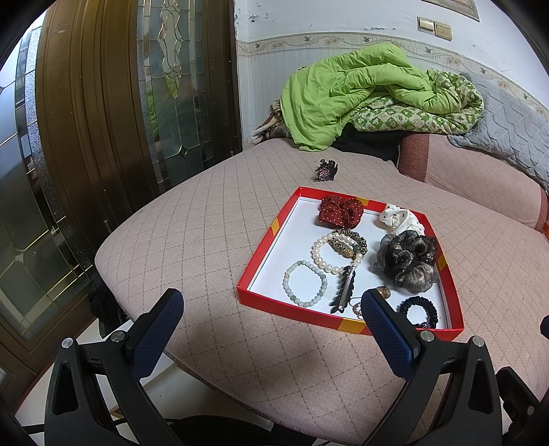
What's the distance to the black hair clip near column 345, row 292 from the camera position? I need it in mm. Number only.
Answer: 217
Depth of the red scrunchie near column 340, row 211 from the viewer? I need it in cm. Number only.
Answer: 31.3
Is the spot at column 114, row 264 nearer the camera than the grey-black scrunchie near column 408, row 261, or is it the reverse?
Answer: grey-black scrunchie near column 408, row 261
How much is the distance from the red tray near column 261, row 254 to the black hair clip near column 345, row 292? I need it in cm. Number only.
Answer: 11.2
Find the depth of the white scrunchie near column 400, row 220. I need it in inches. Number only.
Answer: 11.6
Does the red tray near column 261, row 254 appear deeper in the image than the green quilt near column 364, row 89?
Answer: no
